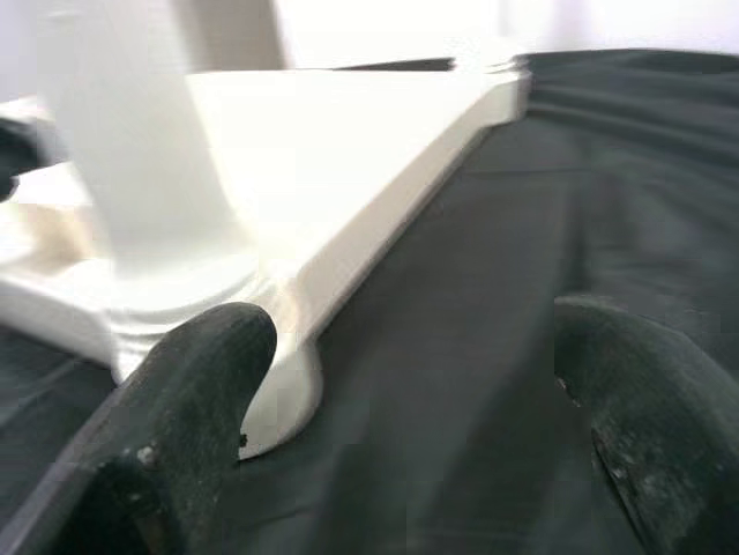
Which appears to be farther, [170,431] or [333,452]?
[333,452]

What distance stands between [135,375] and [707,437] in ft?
0.270

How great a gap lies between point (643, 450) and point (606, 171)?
29.0 centimetres

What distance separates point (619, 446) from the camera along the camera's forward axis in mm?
76

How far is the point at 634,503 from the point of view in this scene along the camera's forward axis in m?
0.073

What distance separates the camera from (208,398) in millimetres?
72

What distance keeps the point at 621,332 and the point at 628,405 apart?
0.012m

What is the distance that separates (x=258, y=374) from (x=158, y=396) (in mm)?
33

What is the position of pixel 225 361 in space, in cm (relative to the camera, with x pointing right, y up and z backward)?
(-2.4, -1.5, -7.9)

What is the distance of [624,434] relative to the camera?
74 mm

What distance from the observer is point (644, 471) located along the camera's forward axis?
70 mm

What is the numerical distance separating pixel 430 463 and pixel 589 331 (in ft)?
0.258

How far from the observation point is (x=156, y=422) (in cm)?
6.0

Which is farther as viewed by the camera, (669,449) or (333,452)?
(333,452)

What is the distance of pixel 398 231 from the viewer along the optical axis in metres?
0.260

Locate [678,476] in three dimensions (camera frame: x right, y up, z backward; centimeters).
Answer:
(4.2, -2.8, -6.3)

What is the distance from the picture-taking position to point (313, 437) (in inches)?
6.17

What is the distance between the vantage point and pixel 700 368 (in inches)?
2.64

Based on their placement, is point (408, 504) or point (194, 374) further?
point (408, 504)

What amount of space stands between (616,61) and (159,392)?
54.9 centimetres

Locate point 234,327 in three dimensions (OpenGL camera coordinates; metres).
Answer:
(-0.025, -0.010, -0.084)
